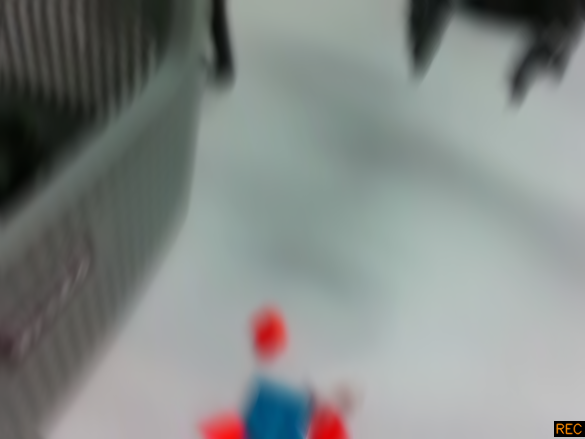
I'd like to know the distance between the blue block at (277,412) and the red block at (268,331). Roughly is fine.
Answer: 5 centimeters
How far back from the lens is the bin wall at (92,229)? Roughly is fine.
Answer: 23 centimeters
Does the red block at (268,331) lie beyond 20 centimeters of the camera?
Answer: yes
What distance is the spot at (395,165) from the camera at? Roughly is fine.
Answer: 47 centimeters
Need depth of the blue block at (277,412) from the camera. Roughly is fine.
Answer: 30 centimeters
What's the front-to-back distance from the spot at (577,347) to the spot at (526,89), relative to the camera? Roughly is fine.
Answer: 22 centimeters
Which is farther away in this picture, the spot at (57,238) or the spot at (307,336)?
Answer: the spot at (307,336)
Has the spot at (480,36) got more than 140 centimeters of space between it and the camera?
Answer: no
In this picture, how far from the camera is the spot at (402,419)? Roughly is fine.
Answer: 32 centimeters
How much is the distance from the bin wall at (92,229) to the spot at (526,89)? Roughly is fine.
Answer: 52 centimeters
